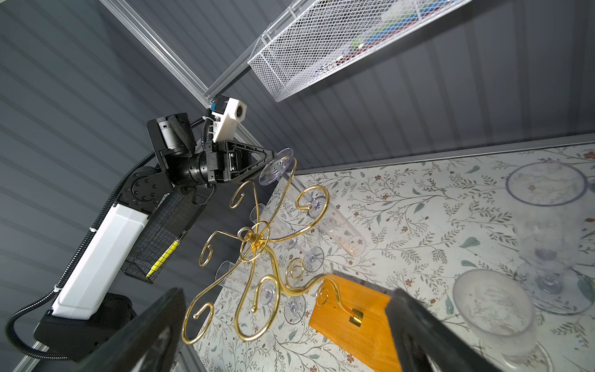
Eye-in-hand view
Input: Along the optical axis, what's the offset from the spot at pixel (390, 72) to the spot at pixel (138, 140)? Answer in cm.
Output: The front-to-back separation from the spot at pixel (390, 72) back to the spot at pixel (138, 140) is 23.7 cm.
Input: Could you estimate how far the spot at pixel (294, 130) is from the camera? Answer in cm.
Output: The distance from the camera to the spot at pixel (294, 130) is 78.5 cm.
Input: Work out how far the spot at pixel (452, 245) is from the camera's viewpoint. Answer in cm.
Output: Relative to the camera, the spot at pixel (452, 245) sits at a depth of 40.9 cm.
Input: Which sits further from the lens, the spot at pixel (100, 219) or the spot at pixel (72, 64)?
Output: Given the spot at pixel (72, 64) and the spot at pixel (100, 219), the farther one from the lens is the spot at pixel (72, 64).
